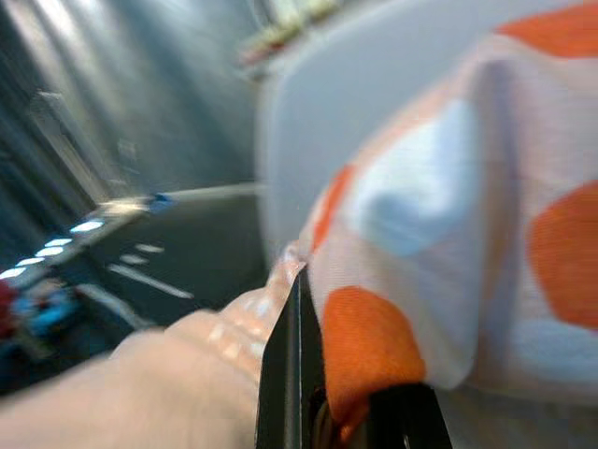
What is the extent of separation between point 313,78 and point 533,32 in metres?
0.324

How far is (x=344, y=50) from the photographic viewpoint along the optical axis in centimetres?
36.2

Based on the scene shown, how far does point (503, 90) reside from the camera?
6.6 cm

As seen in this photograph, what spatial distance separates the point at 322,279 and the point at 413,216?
21 millimetres

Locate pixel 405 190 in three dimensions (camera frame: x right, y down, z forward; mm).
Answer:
(19, -5, 68)

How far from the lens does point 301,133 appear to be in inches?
15.09

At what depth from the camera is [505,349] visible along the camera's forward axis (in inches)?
2.68

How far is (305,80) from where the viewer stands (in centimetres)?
38.0

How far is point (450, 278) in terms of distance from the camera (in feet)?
0.211

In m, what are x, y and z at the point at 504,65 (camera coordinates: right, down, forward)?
(0.036, -0.027, 0.066)

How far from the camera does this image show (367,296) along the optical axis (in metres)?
0.065

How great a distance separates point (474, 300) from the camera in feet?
0.214

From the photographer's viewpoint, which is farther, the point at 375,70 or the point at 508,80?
the point at 375,70

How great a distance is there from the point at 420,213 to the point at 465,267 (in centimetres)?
1.2

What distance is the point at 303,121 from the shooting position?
382mm

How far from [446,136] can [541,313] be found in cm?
3.4

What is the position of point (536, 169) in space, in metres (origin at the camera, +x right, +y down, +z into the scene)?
(0.040, -0.008, 0.063)

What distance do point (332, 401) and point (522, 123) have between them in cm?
5.7

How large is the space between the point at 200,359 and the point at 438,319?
79mm

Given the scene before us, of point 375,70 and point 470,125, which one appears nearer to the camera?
point 470,125

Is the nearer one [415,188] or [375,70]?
[415,188]
